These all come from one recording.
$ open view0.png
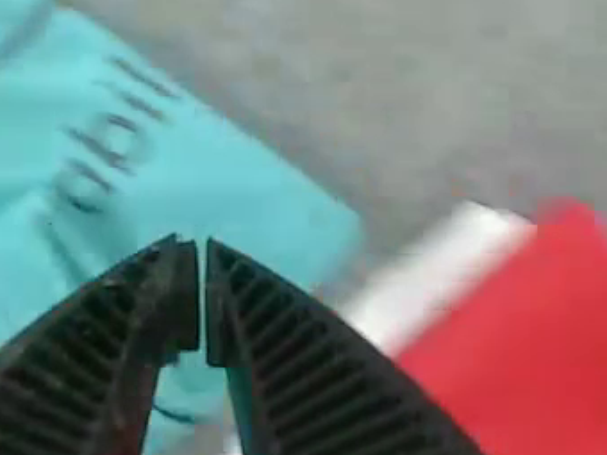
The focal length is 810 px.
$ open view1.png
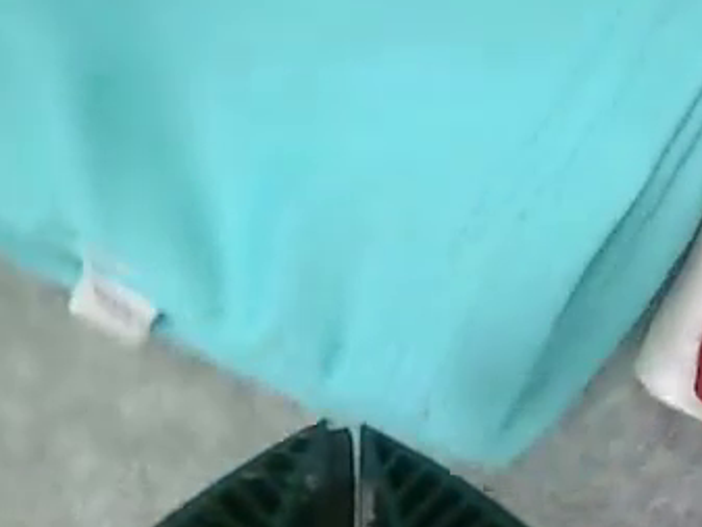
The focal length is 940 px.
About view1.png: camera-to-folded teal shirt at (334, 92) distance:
16.7 centimeters.
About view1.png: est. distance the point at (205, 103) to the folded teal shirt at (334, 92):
2.3 centimeters.
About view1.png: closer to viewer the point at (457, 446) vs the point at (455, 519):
The point at (455, 519).
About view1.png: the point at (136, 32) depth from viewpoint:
16.8 centimeters.
